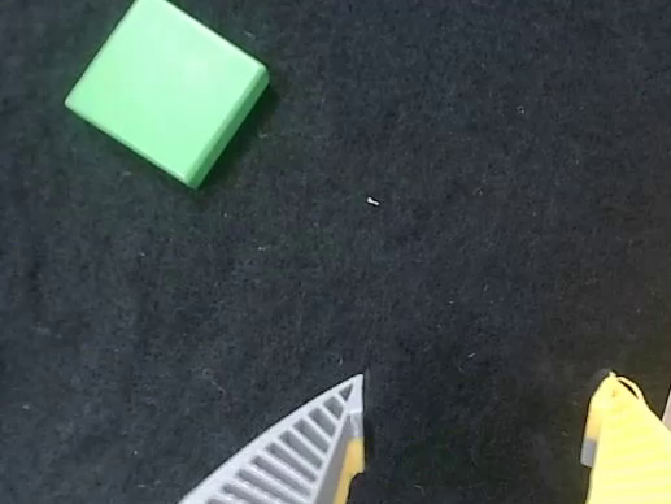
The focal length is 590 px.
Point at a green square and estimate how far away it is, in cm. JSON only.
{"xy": [166, 87], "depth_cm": 14.8}
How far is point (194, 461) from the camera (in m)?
0.150
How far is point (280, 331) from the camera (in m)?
0.154
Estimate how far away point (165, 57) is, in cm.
14.8
